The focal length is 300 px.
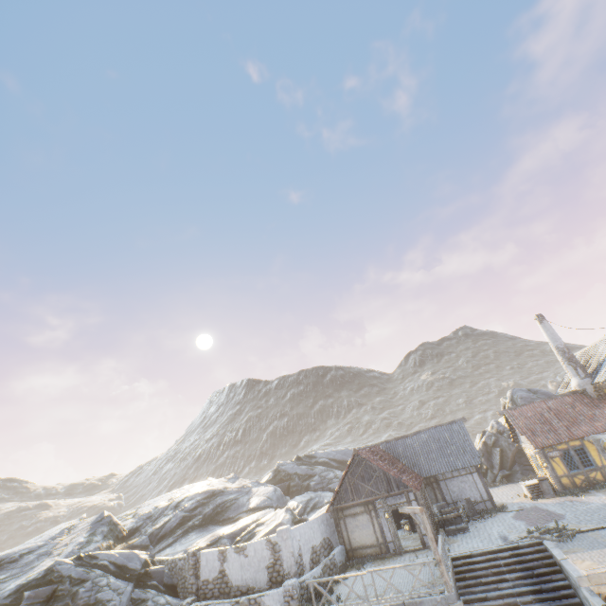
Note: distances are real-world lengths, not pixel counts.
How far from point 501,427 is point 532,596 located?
68.8ft

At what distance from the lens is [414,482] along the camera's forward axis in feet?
63.1

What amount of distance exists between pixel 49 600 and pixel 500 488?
32540 millimetres

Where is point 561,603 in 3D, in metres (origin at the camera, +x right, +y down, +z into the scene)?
(10.49, 12.22, 12.32)

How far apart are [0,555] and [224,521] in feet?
50.7

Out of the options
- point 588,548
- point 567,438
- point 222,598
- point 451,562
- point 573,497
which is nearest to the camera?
point 588,548

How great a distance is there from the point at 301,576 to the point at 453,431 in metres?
15.5

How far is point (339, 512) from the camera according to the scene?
19984mm

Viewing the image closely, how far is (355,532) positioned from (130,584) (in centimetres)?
1311

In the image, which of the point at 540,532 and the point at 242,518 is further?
the point at 242,518

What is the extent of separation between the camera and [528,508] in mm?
19500

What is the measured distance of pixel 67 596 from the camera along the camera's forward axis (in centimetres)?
1553

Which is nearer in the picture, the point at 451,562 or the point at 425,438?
the point at 451,562

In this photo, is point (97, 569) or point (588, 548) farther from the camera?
point (97, 569)

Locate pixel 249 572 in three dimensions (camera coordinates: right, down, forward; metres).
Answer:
(-2.89, 14.56, 16.38)

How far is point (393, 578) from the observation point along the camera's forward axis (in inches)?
595

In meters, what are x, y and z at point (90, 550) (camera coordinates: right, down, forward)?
(-14.22, 16.56, 20.27)

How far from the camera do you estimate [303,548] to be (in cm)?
1692

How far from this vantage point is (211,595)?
16672mm

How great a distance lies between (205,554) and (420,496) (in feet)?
43.3

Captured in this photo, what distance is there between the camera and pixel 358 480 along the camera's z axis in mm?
20000

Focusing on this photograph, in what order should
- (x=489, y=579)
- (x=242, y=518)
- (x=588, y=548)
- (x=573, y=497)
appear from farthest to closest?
1. (x=242, y=518)
2. (x=573, y=497)
3. (x=489, y=579)
4. (x=588, y=548)

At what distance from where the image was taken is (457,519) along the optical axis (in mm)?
20016
